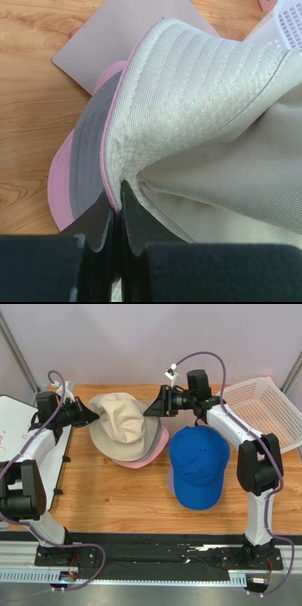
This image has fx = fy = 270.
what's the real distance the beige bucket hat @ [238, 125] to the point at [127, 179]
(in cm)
7.2
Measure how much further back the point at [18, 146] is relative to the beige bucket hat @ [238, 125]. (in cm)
10.5
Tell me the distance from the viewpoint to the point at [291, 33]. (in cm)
70.7
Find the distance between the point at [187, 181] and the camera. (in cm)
16.8
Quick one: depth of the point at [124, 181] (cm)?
14.1
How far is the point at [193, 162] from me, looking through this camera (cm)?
17.3
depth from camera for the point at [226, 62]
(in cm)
15.8
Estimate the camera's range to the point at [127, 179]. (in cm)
15.3
